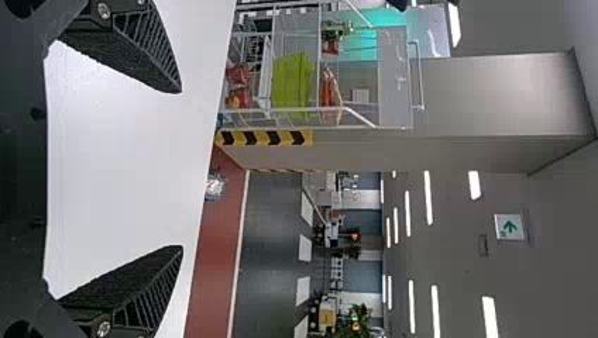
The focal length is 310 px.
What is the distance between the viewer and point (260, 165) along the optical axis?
118.39 inches

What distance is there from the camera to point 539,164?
8.258 ft

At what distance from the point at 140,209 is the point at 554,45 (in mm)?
3223

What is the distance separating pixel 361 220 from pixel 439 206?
5.851m

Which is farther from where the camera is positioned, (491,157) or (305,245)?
(305,245)

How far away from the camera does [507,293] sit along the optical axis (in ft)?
10.424

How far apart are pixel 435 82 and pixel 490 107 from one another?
0.426 m

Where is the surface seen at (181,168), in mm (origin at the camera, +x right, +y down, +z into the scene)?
(-215, 1, 536)

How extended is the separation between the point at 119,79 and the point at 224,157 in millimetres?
2509

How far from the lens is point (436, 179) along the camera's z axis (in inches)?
229.96

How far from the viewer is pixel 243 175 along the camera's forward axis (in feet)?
10.788

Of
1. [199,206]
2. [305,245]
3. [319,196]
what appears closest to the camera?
[199,206]

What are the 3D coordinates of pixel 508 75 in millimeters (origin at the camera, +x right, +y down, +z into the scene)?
(1519, -686, 2251)

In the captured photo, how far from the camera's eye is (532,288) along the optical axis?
2730 mm

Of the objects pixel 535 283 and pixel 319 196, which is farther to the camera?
pixel 319 196

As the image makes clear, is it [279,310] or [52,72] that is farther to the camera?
[279,310]

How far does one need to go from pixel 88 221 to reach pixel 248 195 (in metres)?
3.117

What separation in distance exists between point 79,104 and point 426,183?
22.323 ft

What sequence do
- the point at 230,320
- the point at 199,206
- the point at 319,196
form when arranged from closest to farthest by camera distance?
the point at 199,206, the point at 230,320, the point at 319,196

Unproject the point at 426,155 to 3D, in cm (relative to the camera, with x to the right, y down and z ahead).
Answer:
(101.4, -10.0, 252.1)

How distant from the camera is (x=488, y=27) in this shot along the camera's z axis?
3639mm

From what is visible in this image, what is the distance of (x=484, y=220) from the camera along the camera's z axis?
3715 mm

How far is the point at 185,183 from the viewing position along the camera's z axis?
0.550 meters
